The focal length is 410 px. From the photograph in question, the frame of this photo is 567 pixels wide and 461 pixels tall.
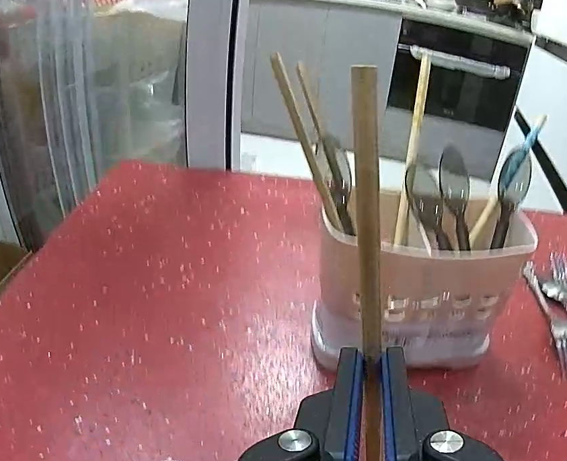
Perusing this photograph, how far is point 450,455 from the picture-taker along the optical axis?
6.6cm

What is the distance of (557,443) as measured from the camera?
0.250 meters

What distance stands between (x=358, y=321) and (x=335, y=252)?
6.1 centimetres

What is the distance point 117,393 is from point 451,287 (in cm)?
26.5

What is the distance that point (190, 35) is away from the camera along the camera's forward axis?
0.515 metres

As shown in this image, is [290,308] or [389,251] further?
[290,308]

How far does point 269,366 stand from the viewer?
0.324 meters

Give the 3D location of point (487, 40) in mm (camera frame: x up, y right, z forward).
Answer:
(827, 819, 1473)

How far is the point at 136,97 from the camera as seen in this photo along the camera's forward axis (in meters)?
0.689

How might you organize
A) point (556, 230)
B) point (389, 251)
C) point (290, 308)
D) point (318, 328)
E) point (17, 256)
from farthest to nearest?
point (17, 256)
point (556, 230)
point (290, 308)
point (318, 328)
point (389, 251)

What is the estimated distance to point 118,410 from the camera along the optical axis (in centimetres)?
27.9

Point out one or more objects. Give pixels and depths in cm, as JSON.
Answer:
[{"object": "wooden chopstick", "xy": [367, 209], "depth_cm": 10.0}, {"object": "red table", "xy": [132, 330], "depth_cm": 34.6}, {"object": "beige utensil holder", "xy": [422, 303], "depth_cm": 27.1}]

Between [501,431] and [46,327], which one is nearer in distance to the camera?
[501,431]

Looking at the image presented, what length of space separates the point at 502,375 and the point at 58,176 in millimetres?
836

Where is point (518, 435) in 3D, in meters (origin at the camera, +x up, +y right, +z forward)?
(-0.164, 0.180, 0.261)

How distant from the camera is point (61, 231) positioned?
46.1 centimetres

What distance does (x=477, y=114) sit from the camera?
5.708 ft

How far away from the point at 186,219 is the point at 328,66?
1391 millimetres
